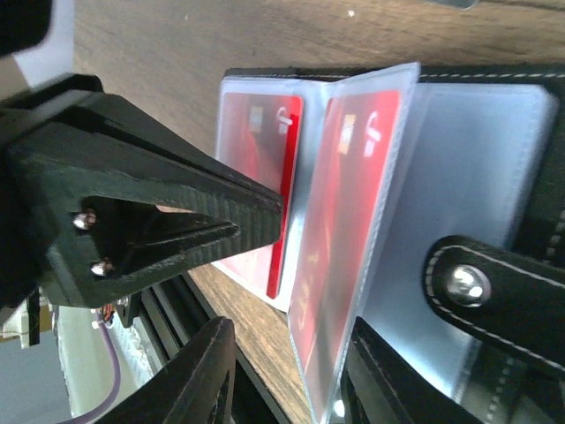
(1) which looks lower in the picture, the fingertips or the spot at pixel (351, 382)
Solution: The spot at pixel (351, 382)
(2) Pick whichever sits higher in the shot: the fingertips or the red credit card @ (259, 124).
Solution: The red credit card @ (259, 124)
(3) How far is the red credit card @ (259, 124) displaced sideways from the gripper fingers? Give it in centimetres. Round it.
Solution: 1 centimetre left
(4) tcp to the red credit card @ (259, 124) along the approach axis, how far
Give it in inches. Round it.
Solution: About 3 inches
